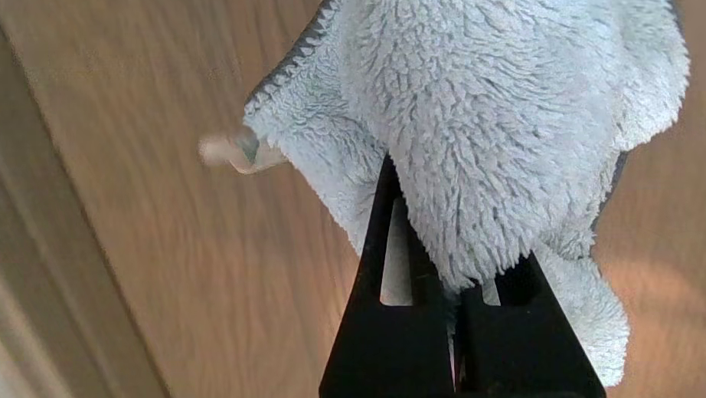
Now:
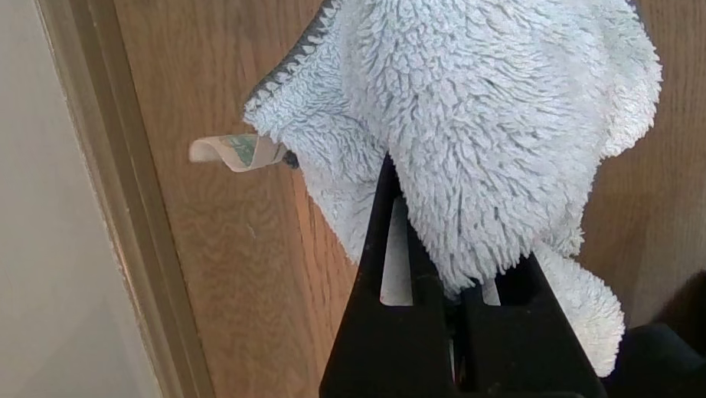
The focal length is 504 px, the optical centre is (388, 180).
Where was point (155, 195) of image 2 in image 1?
out of view
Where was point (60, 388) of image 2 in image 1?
out of view
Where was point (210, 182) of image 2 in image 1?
[226, 387]
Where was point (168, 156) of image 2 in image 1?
[167, 355]
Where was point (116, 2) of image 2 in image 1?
[71, 173]
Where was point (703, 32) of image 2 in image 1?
out of view
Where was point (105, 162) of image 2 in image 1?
out of view
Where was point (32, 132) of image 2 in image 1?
out of view
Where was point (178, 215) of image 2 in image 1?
out of view
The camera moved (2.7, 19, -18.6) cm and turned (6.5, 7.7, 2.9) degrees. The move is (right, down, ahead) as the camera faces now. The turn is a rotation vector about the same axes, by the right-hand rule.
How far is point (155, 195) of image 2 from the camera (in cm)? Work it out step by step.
In image 1: out of view, so can't triangulate
Depth ≈ 49.8 cm
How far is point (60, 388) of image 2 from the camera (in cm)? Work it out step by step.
In image 1: out of view, so can't triangulate
Depth ≈ 39.2 cm
